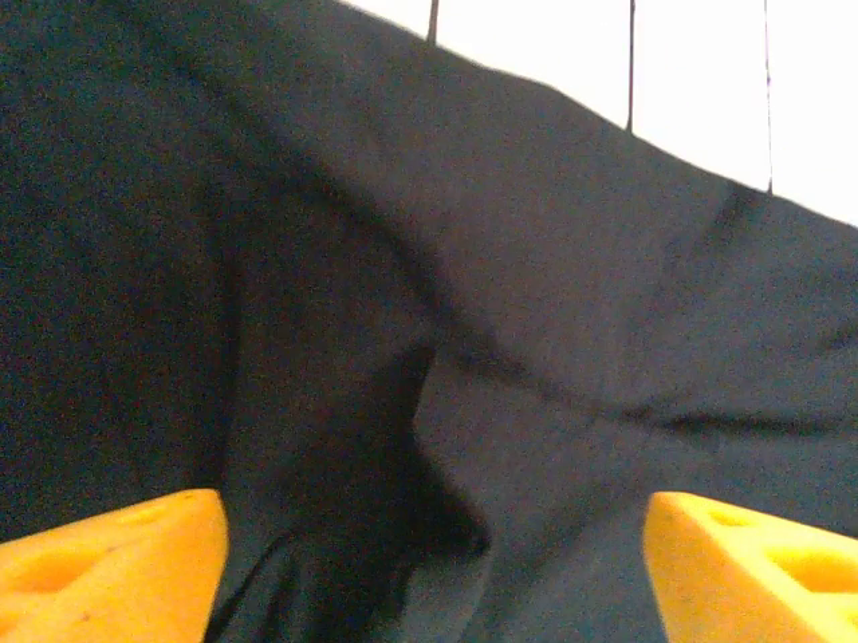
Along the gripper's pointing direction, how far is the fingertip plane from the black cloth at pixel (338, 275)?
~8.7 cm.
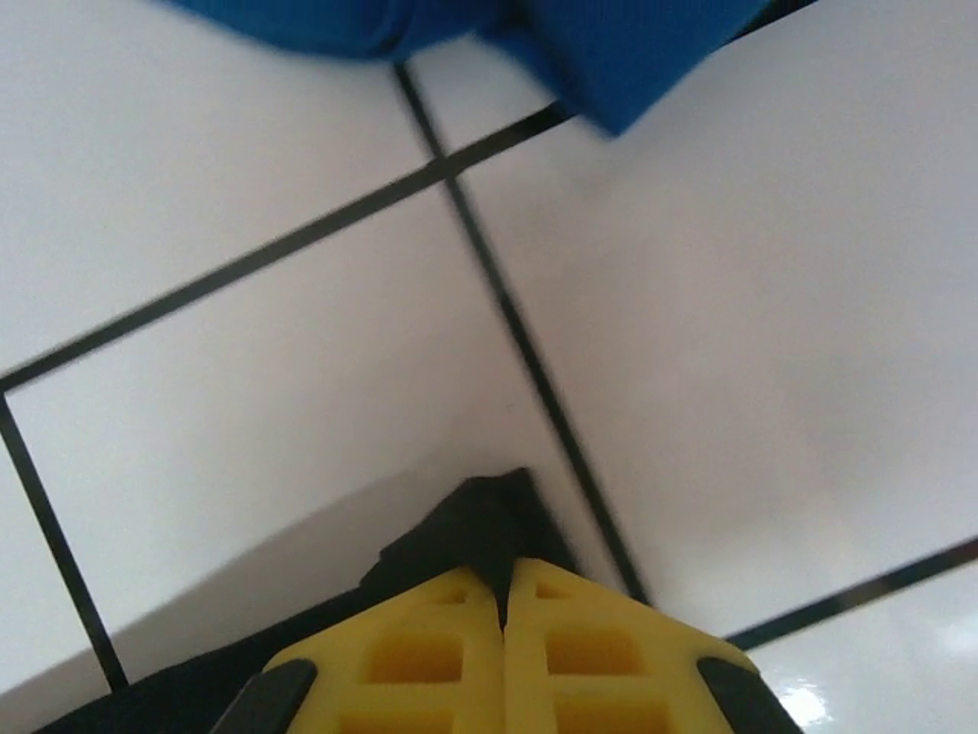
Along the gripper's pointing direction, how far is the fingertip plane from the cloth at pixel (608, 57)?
~2.9 cm.
